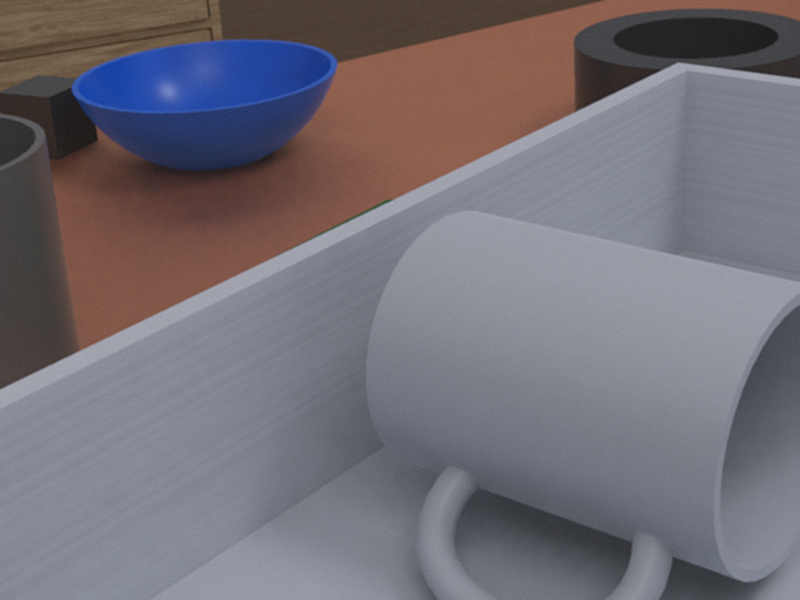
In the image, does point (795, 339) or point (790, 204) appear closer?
point (795, 339)

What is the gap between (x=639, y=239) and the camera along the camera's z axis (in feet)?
1.847

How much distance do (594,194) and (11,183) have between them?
19.8 centimetres

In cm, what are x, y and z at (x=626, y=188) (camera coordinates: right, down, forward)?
(8.2, -4.0, 54.7)

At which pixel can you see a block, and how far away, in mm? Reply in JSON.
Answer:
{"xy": [51, 113], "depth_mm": 746}

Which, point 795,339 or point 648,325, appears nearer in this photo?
point 648,325

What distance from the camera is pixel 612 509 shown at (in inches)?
14.29

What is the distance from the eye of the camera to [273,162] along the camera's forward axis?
73.2 centimetres

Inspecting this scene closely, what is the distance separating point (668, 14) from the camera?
0.753 meters

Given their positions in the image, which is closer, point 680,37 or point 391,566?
point 391,566

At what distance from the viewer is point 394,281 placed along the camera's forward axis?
1.302 ft

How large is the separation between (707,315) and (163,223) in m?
0.361

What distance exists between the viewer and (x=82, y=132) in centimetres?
76.9

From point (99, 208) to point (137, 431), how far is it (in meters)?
0.322

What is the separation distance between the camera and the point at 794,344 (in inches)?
15.48

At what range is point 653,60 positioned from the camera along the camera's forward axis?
67.8 centimetres

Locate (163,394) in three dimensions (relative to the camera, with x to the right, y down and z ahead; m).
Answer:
(-0.060, 0.024, 0.386)

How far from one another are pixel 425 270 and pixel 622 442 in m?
0.074
